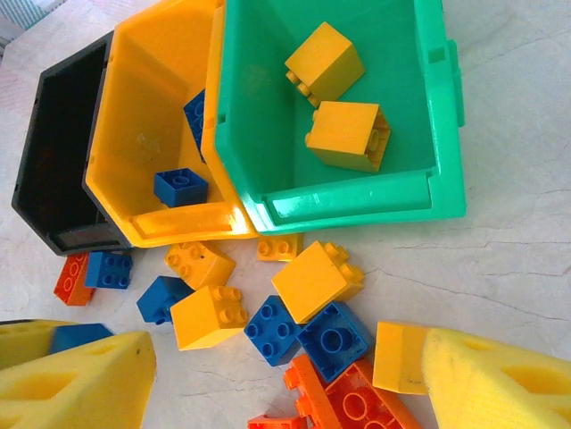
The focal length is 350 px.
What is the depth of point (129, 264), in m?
0.33
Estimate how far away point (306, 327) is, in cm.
20.3
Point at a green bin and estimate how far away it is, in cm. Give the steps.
Position in the image: (290, 192)
Edge pixels: (218, 117), (462, 112)
Span in pixels = sqrt((462 - 218)^2 + (117 - 112)^2) = 244 px
Physical span: about 12.8 cm
Depth = focal length * physical span / span in pixels = 350 * 12.8 / 244 = 18.4 cm
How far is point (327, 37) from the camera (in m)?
0.23
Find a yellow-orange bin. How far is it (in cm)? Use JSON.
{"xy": [144, 138], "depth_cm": 29.2}
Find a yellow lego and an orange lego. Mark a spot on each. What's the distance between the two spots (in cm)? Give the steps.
Yellow lego: pixel (324, 67), depth: about 22.7 cm
Orange lego: pixel (199, 261), depth: about 26.5 cm
Offset across the image: about 15.9 cm
Depth offset = 26.5 - 22.7 = 3.8 cm
Straight-line distance = sqrt(offset across the image^2 + depth offset^2) = sqrt(15.9^2 + 3.8^2) = 16.3 cm
